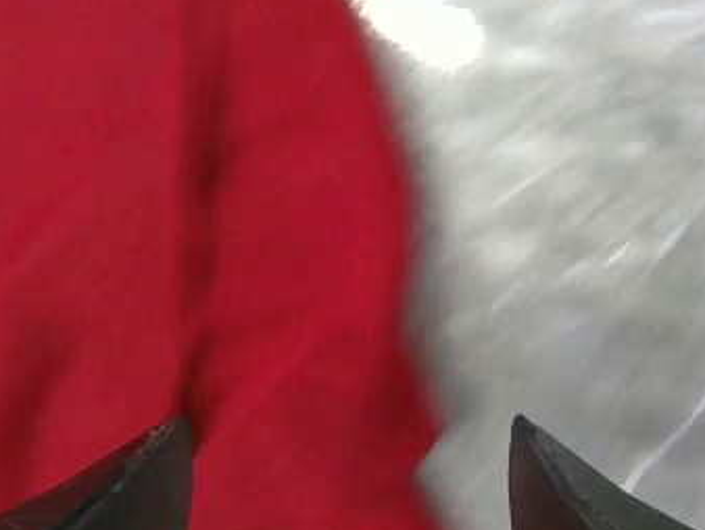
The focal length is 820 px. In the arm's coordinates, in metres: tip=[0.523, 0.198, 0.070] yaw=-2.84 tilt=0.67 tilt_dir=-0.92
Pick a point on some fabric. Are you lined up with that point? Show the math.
Fabric: at (51, 184)
Where the gripper would land if lowered vertically: (413, 361)
Gap right in the picture: about -0.092 m
Gap up in the picture: about 0.041 m
Picture right, in the arm's axes = (cos(yaw), sin(yaw)) = (cos(-2.84), sin(-2.84)) = (-0.955, -0.297)
Picture up, in the arm's axes = (-sin(yaw), cos(yaw)) = (0.297, -0.955)
Move = gap right * picture right + gap up * picture up = -0.092 * (-0.955, -0.297) + 0.041 * (0.297, -0.955) = (0.100, -0.012) m
Target = tip + move = (0.523, 0.198) + (0.100, -0.012) = (0.623, 0.186) m
Distance to move = sqrt(0.100^2 + (-0.012)^2) = 0.101 m
Lined up (within 0.02 m)? 0.101 >= 0.02, so no
